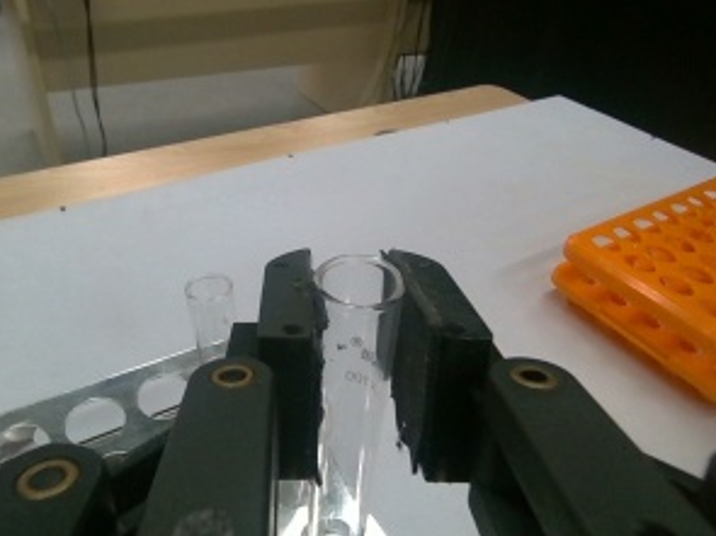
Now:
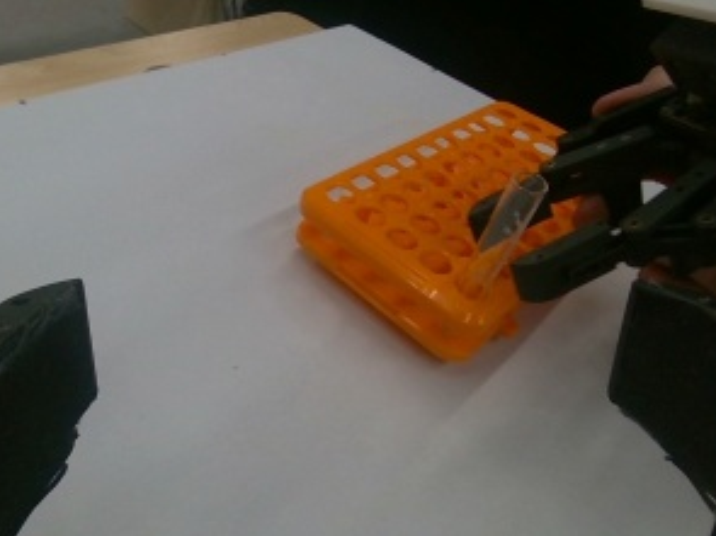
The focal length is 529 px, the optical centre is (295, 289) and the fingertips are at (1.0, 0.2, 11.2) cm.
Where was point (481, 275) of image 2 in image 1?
out of view
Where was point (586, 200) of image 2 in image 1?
out of view
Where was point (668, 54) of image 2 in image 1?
out of view
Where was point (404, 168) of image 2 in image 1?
[660, 223]
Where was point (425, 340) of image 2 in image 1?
[703, 385]
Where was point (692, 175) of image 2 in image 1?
out of view
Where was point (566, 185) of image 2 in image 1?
out of view
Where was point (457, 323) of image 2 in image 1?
out of view
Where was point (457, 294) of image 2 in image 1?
out of view
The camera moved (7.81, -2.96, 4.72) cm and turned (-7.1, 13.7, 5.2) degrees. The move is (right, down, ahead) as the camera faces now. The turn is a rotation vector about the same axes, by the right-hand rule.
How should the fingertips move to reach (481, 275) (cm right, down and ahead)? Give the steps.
Match in image 1: out of view, so can't triangulate
Depth by eye ~ 25.5 cm
Right of the camera = (x - centre x) * depth / focal length = (481 - 295) * 25.5 / 529 = 9.0 cm
Down from the camera = (y - centre y) * depth / focal length = (275 - 289) * 25.5 / 529 = -0.7 cm
Offset = (right, down, depth) - fingertips = (9.0, -0.7, 25.5) - (1.0, 0.2, 11.2) = (8.0, -0.9, 14.3) cm
Between the fingers? no
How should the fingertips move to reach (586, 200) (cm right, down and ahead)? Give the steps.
Match in image 1: out of view, so can't triangulate
Depth by eye ~ 26.3 cm
Right of the camera ~ 14.6 cm
Down from the camera ~ -4.5 cm
Offset = (right, down, depth) - fingertips = (14.6, -4.5, 26.3) - (1.0, 0.2, 11.2) = (13.6, -4.7, 15.1) cm
Between the fingers? no
